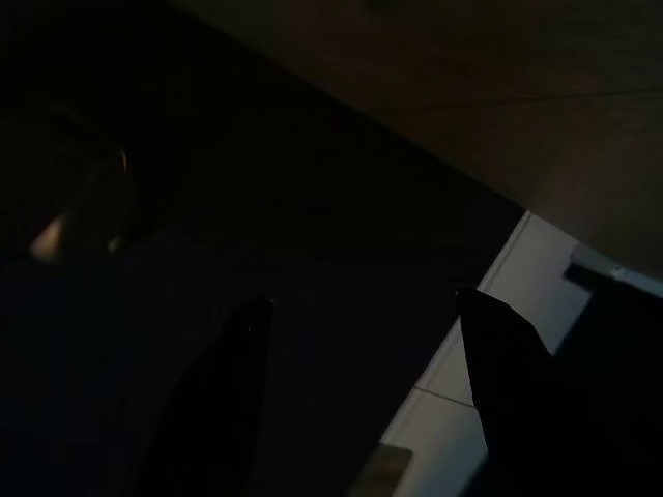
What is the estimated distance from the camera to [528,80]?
0.656 ft

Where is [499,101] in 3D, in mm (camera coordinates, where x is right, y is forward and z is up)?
(97, 242, 80)

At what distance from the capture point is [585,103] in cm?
19.7

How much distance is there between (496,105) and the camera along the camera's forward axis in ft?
0.814

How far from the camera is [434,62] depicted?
23.3 centimetres

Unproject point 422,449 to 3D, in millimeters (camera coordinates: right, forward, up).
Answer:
(184, 856, -431)

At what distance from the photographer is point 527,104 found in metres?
0.227

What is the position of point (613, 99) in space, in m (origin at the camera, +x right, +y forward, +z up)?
(0.123, 0.183, 0.061)

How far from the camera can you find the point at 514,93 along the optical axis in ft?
0.730

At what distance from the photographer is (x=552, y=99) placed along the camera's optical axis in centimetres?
20.9

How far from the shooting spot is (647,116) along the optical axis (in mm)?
184

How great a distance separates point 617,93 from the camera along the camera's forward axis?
0.177 meters
